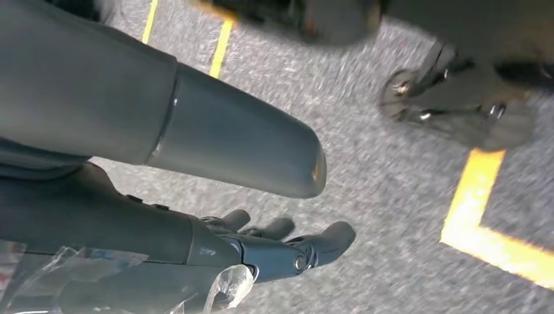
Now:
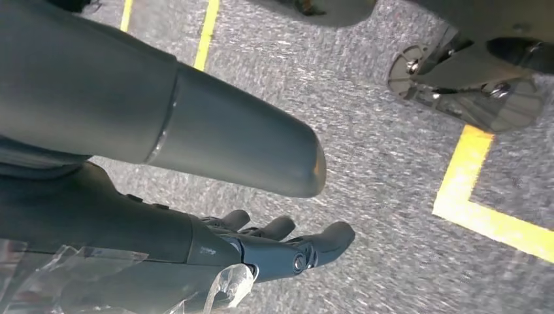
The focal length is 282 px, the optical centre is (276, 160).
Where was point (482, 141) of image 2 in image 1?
[490, 165]
